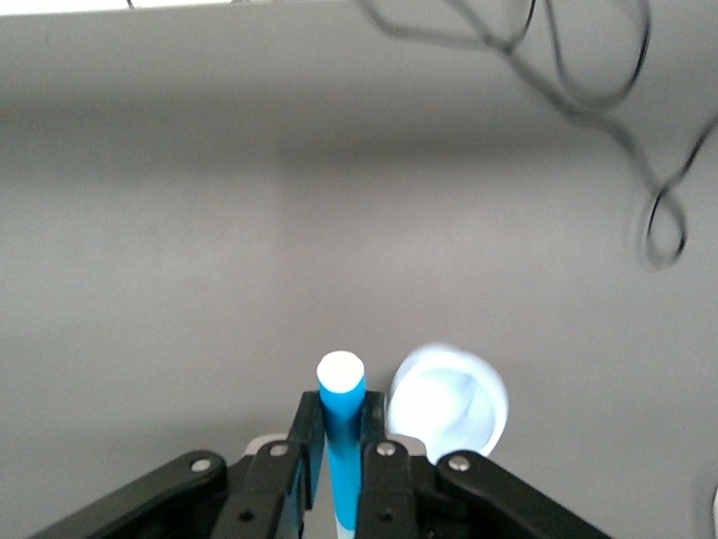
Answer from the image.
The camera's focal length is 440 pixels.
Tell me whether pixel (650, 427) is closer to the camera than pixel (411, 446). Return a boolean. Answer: False
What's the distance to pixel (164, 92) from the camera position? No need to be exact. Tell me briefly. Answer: About 47 cm.
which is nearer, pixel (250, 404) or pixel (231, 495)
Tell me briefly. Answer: Pixel (231, 495) is closest.
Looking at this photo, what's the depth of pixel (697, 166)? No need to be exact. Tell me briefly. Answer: 46 cm from the camera.
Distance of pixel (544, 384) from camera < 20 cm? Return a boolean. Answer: False
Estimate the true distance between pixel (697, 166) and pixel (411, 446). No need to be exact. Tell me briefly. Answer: They're about 50 cm apart.
